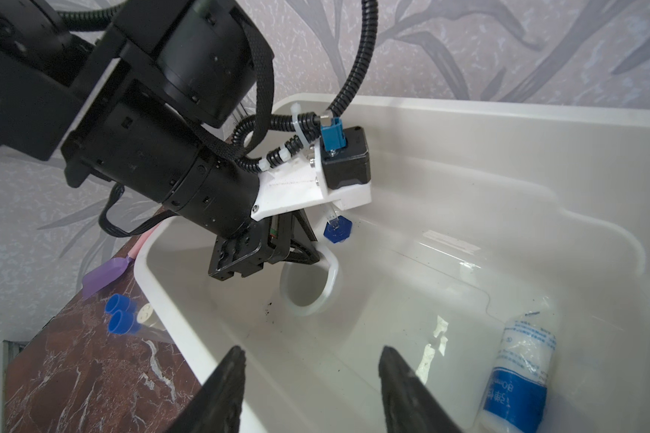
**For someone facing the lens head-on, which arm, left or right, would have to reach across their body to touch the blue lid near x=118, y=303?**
left

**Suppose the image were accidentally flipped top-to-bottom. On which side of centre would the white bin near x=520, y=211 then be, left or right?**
right

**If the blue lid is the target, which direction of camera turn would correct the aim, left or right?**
left

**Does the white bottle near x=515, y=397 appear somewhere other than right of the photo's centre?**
no

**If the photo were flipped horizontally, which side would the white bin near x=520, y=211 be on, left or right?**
left

